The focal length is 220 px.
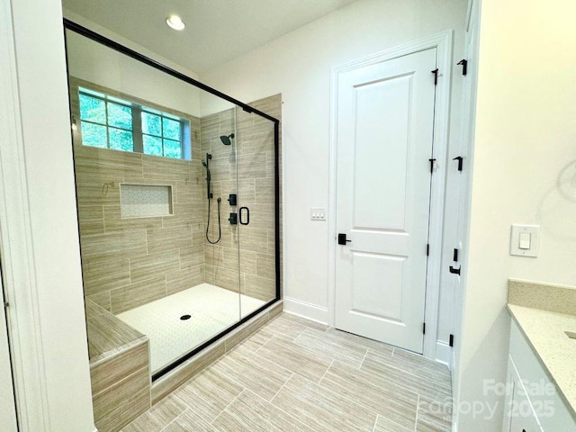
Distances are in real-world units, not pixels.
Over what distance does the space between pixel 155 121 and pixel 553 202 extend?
3150 mm

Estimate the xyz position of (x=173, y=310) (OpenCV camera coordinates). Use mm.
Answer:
(-1252, 1036, 2404)

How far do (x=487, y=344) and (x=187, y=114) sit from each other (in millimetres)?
3209

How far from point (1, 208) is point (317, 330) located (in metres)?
2.18

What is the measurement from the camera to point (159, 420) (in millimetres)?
1248

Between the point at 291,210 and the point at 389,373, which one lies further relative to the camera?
the point at 291,210

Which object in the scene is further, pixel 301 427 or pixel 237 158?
pixel 237 158

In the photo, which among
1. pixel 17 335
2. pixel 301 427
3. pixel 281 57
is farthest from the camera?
pixel 281 57

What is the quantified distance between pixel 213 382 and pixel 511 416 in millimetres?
1566

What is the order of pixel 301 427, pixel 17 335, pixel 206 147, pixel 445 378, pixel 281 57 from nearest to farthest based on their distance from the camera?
pixel 17 335 < pixel 301 427 < pixel 445 378 < pixel 281 57 < pixel 206 147

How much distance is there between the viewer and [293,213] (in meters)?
2.35

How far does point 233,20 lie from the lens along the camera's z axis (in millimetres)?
2053

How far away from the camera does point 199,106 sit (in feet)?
8.48

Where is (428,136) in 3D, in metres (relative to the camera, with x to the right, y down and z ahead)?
(1.05, -0.59, 1.65)

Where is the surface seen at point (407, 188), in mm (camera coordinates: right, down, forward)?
(943, -217, 1742)

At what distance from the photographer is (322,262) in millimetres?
2188

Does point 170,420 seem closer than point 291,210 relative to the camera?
Yes

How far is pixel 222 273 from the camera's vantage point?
9.49 feet

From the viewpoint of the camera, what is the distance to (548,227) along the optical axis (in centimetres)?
86

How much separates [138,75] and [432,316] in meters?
3.37

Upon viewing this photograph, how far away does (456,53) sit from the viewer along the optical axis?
1.53m

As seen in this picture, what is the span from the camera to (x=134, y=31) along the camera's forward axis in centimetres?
219

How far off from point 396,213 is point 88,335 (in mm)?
2247
